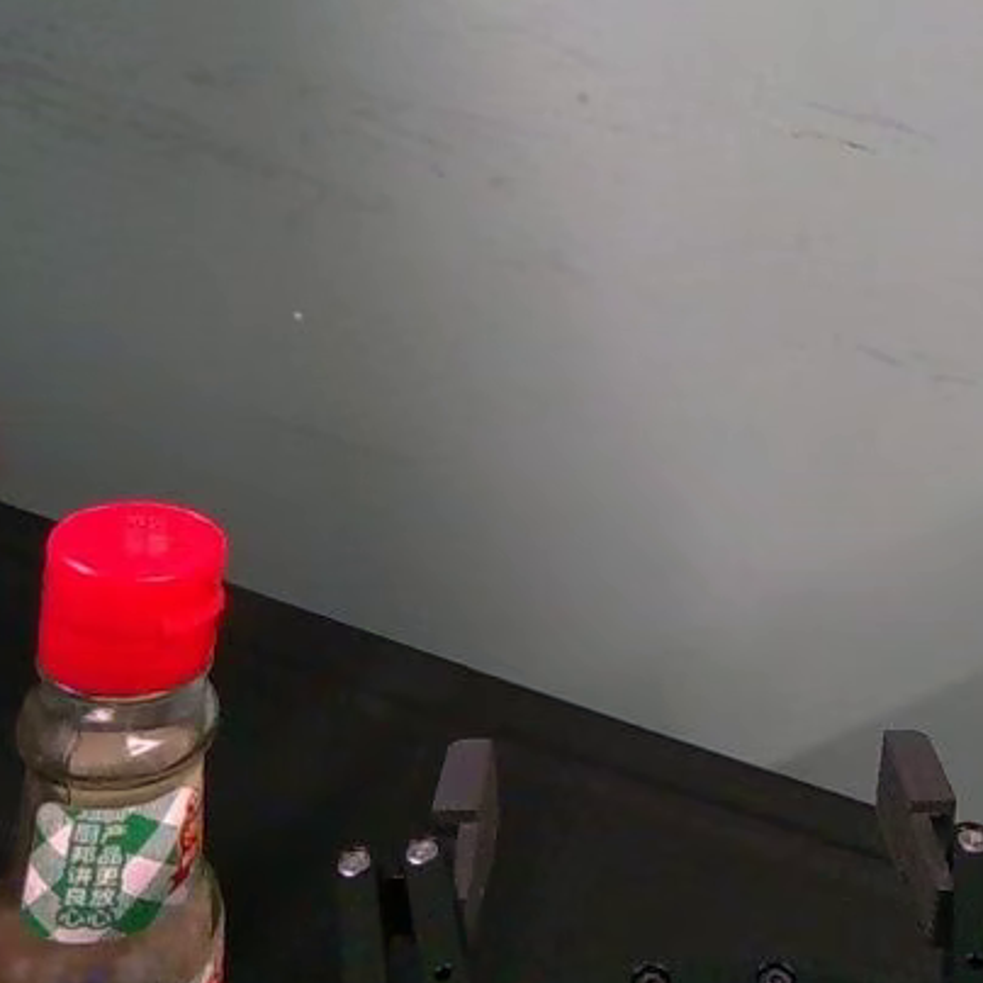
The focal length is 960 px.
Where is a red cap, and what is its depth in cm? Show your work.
Pixel: (132, 568)
Endpoints: (125, 694), (138, 502)
Apparent size = √((138 − 125)² + (694 − 502)²) = 192 px
Physical size ≈ 3.4 cm
Depth = focal length × physical size / apparent size = 960 × 3.4 / 192 = 17.0 cm
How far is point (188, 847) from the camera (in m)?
0.186
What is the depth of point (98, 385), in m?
0.775
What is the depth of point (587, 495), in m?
0.721
